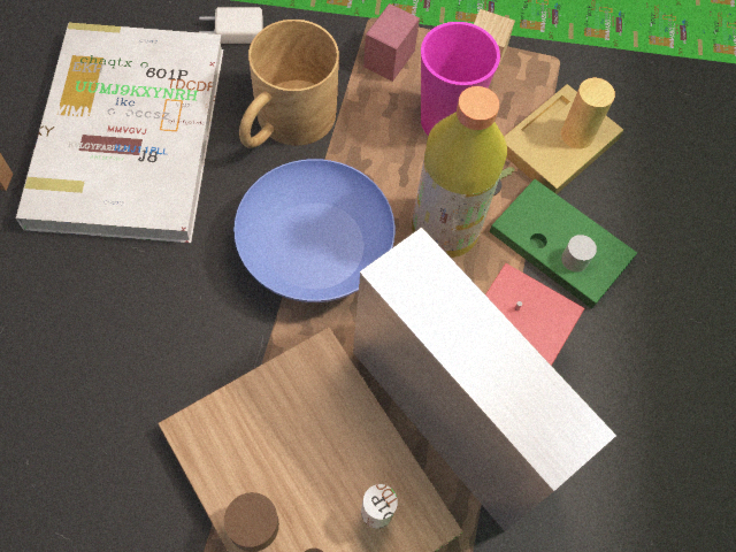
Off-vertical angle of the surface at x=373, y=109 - 90 deg
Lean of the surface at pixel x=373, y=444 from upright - 90 deg
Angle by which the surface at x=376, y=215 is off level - 51 deg
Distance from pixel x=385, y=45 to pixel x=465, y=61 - 3 inches
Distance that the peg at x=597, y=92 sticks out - 3 inches
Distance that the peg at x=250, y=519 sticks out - 1 inch
